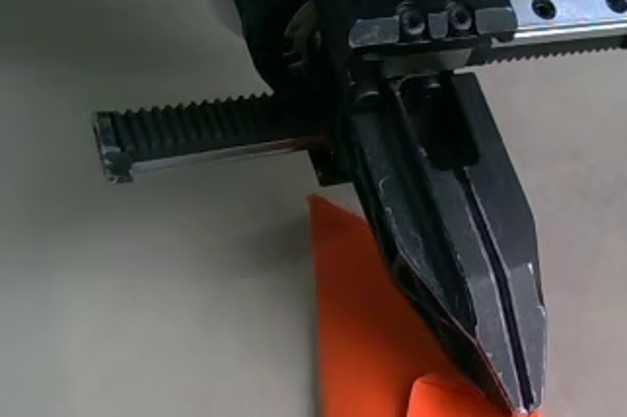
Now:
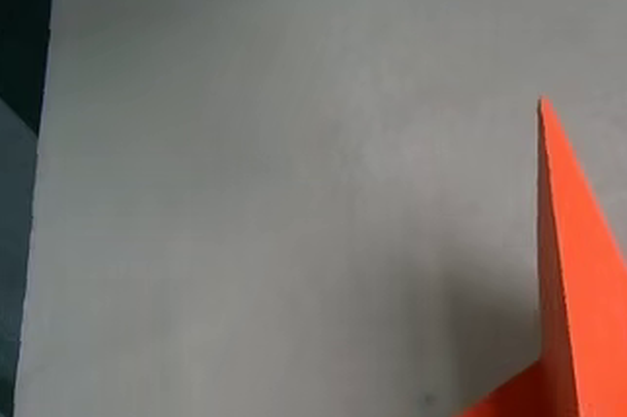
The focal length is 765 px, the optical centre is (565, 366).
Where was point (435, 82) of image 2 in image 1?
hidden
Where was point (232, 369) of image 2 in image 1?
[32, 355]
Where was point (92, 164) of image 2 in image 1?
out of view
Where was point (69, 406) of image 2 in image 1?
out of view
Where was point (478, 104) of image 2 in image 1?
hidden
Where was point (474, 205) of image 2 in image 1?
hidden
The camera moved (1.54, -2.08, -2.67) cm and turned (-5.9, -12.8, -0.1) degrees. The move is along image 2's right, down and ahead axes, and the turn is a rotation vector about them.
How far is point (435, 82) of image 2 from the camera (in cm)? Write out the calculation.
In image 1: hidden, so can't triangulate
Depth ≈ 24.9 cm
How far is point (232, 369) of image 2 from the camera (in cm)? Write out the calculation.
In image 1: (32, 355)
Lens distortion: too large to triangulate
Depth ≈ 20.5 cm
